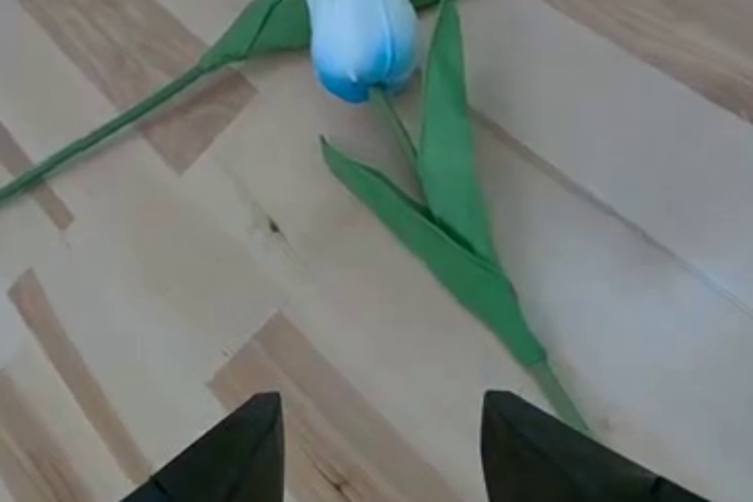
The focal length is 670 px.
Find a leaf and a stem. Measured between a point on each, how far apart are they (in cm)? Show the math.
Leaf: at (447, 169), depth: about 20.5 cm
Stem: at (91, 140), depth: about 28.7 cm
Difference across the image: about 14.1 cm
Depth difference = 28.7 - 20.5 = 8.2 cm
Total distance = sqrt(difference across the image^2 + depth difference^2) = sqrt(14.1^2 + 8.2^2) = 16.3 cm
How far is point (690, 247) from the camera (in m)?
0.192
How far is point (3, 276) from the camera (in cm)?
28.9
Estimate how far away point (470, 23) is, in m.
0.237
